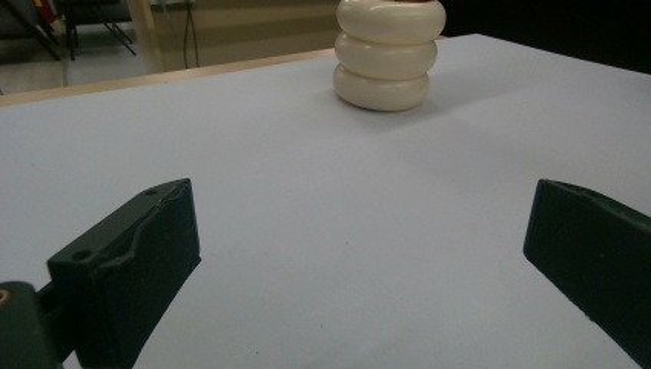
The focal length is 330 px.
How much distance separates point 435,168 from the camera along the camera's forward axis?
26.2cm

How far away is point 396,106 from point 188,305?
0.261 metres

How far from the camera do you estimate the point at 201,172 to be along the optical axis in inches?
9.58

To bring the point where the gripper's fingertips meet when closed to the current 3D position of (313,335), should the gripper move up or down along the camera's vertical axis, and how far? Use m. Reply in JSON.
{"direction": "down", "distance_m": 0.065}

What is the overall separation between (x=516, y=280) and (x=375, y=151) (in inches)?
5.60

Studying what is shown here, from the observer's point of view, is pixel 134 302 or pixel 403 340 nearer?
pixel 134 302

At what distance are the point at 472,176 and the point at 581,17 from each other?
67.5 cm

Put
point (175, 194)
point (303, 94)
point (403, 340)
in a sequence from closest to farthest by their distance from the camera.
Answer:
point (175, 194), point (403, 340), point (303, 94)

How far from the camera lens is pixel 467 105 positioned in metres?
0.368

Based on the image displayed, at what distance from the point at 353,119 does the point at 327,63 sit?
0.176 metres

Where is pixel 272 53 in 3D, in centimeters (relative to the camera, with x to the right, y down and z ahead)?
(-25.4, -62.8, 158.7)

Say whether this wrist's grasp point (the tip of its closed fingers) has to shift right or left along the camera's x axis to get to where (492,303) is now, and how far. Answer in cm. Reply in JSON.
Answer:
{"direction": "right", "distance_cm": 7.3}

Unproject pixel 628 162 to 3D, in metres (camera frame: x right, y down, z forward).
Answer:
(0.257, -0.019, 0.281)

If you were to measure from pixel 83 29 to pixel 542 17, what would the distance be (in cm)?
422.5

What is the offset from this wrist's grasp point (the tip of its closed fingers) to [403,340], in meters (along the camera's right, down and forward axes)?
(0.024, 0.067, 0.036)

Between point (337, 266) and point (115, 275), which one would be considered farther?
point (337, 266)

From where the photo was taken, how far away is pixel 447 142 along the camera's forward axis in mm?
297

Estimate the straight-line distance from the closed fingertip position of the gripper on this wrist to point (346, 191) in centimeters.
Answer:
12.1

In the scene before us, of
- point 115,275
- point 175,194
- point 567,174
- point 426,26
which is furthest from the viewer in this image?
point 426,26

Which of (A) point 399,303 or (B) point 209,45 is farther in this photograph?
(B) point 209,45

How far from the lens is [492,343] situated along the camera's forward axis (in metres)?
0.148

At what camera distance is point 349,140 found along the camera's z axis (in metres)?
0.291

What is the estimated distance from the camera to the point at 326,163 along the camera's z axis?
0.851ft

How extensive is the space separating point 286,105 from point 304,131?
2.34 inches

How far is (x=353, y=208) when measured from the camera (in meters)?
0.218

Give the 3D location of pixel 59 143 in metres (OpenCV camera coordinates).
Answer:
(-0.215, -0.033, 0.267)

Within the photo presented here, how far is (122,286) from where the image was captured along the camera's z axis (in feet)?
0.206
